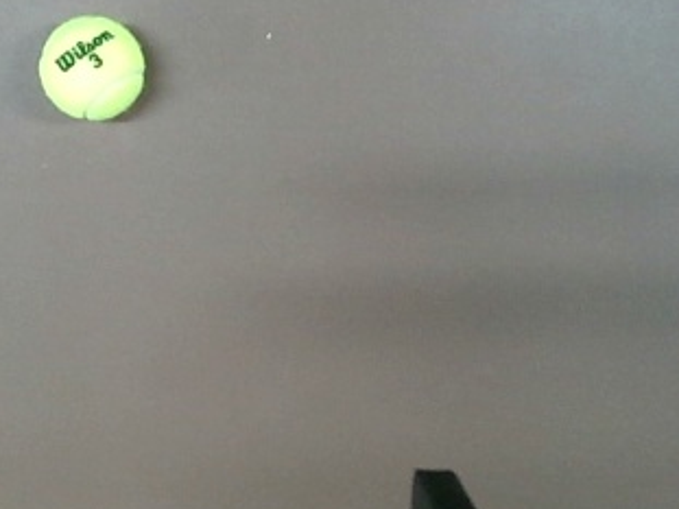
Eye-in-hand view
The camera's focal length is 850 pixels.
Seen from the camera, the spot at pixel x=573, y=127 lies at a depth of 63 cm.
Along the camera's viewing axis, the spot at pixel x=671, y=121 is 64 cm out.
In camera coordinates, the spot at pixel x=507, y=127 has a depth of 62 cm.
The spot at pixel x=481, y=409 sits 66 cm from the camera.
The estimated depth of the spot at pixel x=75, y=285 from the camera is 60 cm.
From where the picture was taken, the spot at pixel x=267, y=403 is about 64 cm away.
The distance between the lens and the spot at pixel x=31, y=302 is 59 cm.
